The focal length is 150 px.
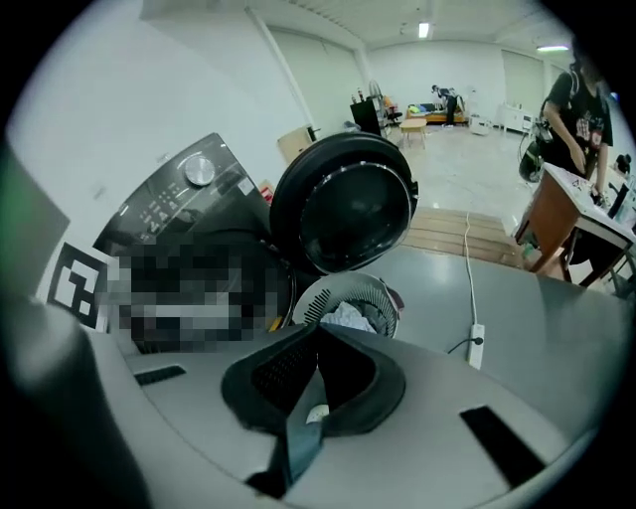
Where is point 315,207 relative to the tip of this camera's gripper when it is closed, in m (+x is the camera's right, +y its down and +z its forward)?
(0.003, -0.159, 0.239)

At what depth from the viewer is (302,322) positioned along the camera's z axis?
545 mm

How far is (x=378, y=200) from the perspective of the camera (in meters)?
0.381

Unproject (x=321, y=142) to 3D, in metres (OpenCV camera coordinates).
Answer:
(0.009, -0.236, 0.283)

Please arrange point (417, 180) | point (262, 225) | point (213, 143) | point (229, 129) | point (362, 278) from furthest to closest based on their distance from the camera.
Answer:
1. point (417, 180)
2. point (229, 129)
3. point (362, 278)
4. point (262, 225)
5. point (213, 143)

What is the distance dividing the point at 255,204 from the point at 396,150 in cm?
39.5

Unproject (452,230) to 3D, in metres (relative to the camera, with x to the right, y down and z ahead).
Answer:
(0.984, -0.159, 0.868)

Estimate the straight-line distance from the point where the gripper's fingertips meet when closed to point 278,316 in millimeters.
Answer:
494

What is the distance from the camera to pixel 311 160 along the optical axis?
28.8 cm

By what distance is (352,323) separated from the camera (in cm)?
50.1

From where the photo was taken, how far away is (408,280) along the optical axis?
2.255ft

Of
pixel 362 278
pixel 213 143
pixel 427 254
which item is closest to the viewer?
pixel 213 143

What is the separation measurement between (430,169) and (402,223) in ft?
6.966

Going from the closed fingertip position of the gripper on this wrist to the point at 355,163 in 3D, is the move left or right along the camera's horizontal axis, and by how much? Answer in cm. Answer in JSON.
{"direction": "right", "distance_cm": 9.1}

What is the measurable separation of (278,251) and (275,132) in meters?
1.404

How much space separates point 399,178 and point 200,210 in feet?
1.584

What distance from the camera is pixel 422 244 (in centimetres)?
87.8

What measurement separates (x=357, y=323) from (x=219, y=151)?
0.658 meters

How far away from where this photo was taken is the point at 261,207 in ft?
1.320

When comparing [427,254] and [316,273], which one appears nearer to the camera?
[316,273]

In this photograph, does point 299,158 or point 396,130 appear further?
point 396,130

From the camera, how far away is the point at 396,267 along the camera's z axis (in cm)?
76.2

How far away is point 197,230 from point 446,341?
91.0 cm

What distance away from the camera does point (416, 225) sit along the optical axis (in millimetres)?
1030

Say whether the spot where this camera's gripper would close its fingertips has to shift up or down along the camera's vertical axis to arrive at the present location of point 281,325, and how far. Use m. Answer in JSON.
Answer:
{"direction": "down", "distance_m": 0.239}

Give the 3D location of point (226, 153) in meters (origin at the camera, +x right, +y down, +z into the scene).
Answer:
(-0.219, -0.236, 0.289)
